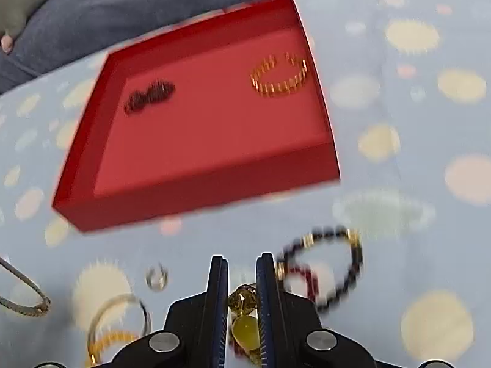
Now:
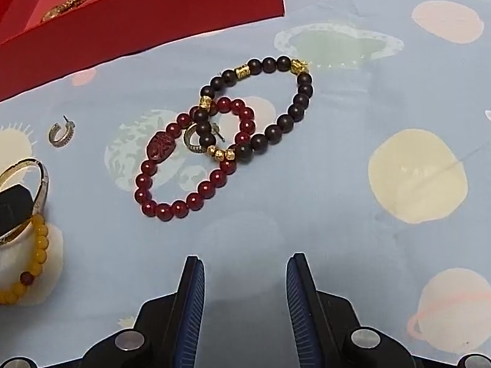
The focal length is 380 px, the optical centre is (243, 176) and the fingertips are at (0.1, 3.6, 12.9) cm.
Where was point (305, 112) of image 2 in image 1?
[356, 279]
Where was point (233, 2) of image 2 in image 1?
[298, 175]
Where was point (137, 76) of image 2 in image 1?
[220, 234]
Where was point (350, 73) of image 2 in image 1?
[392, 242]
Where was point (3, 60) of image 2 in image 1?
[94, 204]
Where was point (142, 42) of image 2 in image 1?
[220, 198]
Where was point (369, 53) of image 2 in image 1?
[408, 221]
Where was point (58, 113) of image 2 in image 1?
[151, 258]
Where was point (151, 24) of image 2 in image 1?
[228, 187]
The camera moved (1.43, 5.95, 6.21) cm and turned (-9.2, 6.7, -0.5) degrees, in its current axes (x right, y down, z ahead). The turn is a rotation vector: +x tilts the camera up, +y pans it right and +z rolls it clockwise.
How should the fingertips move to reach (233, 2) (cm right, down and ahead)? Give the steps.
In image 1: (298, 175)
Lens distortion: too large to triangulate
Estimated depth ≈ 21.1 cm
Right of the camera ≈ -0.6 cm
Down from the camera ≈ -10.4 cm
From the fingertips = (right, down, depth) - fingertips = (-0.6, -10.4, 21.1) - (0.1, 3.6, 12.9) = (-0.7, -14.0, 8.2) cm
Between the fingers? no
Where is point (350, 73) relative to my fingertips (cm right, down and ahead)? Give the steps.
In image 1: (392, 242)
Lens distortion: too large to triangulate
Estimated depth ≈ 19.1 cm
Right of the camera ≈ 5.7 cm
Down from the camera ≈ -5.5 cm
From the fingertips = (right, down, depth) - fingertips = (5.7, -5.5, 19.1) - (0.1, 3.6, 12.9) = (5.6, -9.1, 6.2) cm
Between the fingers? no
